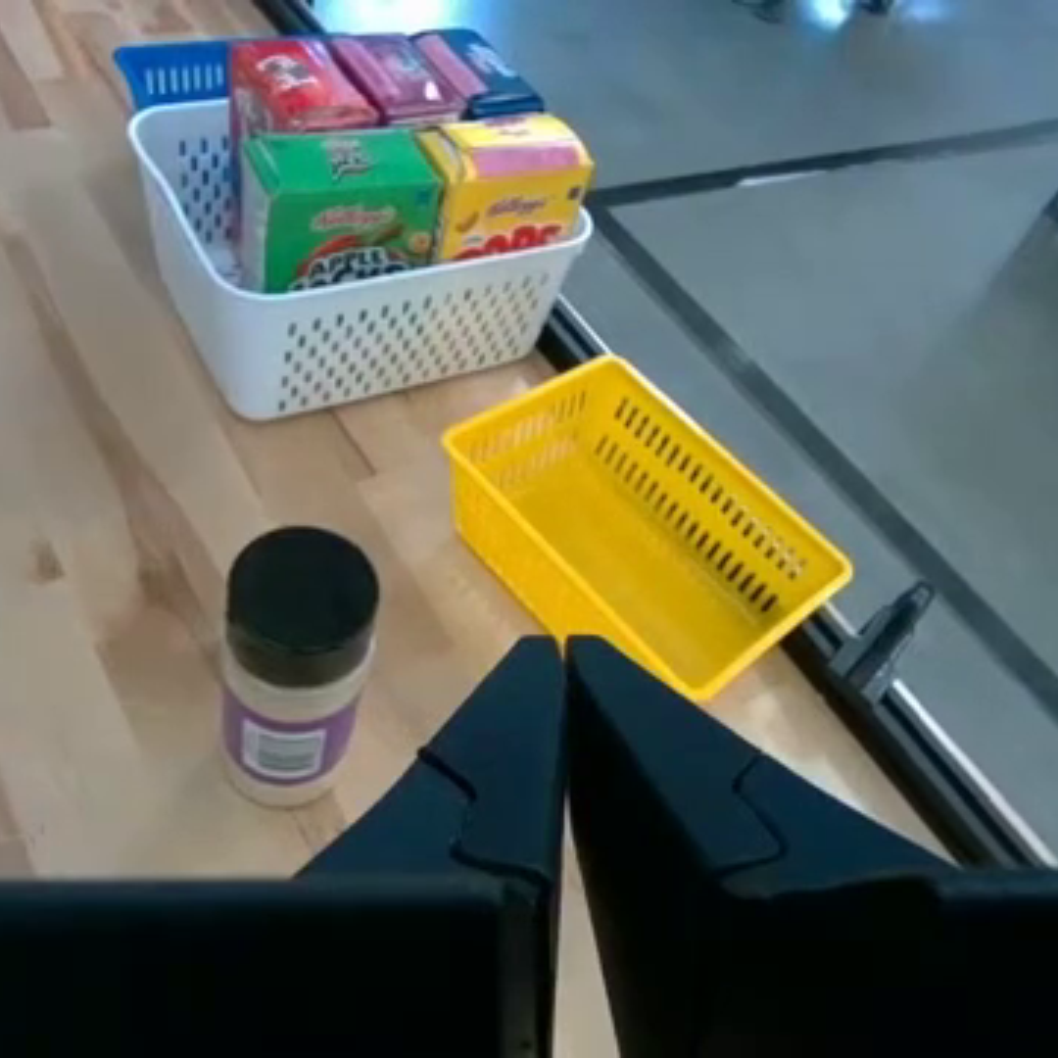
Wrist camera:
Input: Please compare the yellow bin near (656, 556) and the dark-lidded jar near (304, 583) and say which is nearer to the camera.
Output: Checking the yellow bin near (656, 556) against the dark-lidded jar near (304, 583), the one with less depth is the dark-lidded jar.
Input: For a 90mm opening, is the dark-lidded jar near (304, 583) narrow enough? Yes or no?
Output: Yes.
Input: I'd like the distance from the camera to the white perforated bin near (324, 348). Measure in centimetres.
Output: The z-distance from the camera to the white perforated bin near (324, 348) is 42.5cm.
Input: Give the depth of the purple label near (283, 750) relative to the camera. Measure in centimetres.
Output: The purple label near (283, 750) appears at a camera distance of 31.8cm.
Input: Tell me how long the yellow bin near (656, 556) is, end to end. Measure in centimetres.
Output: The physical length of the yellow bin near (656, 556) comes to roughly 16.1cm.
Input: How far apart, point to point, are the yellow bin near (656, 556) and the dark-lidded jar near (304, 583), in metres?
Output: The Euclidean distance from the yellow bin near (656, 556) to the dark-lidded jar near (304, 583) measures 0.220m.
